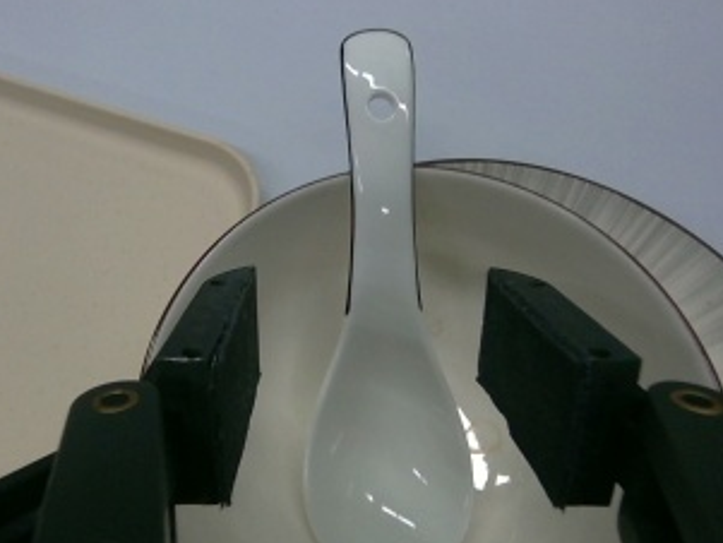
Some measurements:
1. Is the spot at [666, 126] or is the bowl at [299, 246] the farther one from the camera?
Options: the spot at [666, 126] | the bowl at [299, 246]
the spot at [666, 126]
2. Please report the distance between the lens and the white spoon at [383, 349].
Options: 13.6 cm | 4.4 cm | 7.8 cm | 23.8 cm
13.6 cm
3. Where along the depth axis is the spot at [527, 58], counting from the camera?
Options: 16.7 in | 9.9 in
9.9 in
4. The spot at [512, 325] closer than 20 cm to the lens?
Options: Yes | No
Yes
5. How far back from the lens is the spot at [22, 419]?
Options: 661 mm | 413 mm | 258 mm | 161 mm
161 mm
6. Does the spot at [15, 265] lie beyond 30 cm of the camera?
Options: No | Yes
No
